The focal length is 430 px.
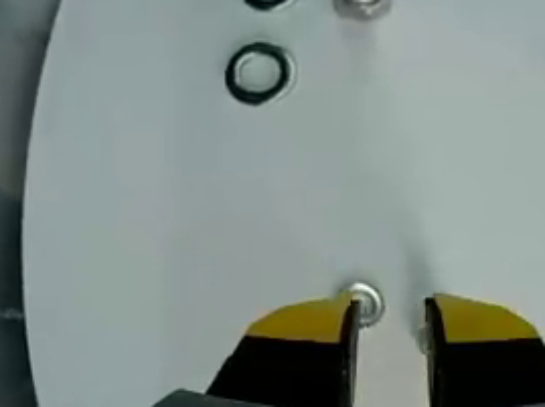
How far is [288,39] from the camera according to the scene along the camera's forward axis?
0.21 metres

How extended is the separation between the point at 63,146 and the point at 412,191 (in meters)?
0.18

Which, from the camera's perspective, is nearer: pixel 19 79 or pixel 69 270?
pixel 69 270

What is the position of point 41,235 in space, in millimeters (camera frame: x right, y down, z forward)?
(-122, 23, 202)

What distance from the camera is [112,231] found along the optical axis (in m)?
0.20

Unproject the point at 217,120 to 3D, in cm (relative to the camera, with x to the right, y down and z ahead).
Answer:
(-2.7, -3.9, 20.2)

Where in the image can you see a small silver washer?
[367, 302]

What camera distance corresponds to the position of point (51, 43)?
234 mm

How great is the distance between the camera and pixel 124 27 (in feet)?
0.74

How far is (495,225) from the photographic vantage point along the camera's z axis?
17.1 centimetres

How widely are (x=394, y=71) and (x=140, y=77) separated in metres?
0.13

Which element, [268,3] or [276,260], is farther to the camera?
[268,3]

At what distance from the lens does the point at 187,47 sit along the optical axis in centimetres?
21.6

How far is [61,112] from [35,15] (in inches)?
3.46

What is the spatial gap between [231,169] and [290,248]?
4.5 cm

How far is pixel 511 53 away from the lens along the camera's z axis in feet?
0.62

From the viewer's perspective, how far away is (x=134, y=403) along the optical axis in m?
0.18

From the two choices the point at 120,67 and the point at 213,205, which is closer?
the point at 213,205
